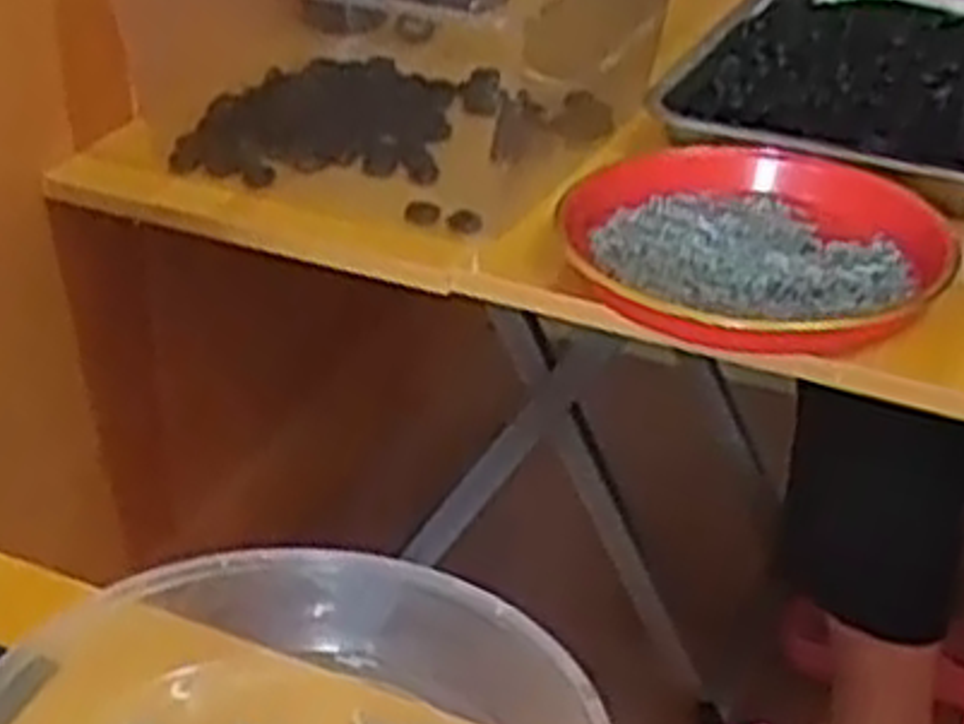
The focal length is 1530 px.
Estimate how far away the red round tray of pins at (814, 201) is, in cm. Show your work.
Edge pixels: (555, 221), (961, 257)
True size ≈ 23.6 cm
Apparent size = √((961 − 555)² + (257 − 221)²) = 408 px
Depth = focal length × true size ÷ apparent size = 1530 × 23.6 ÷ 408 = 88.5 cm
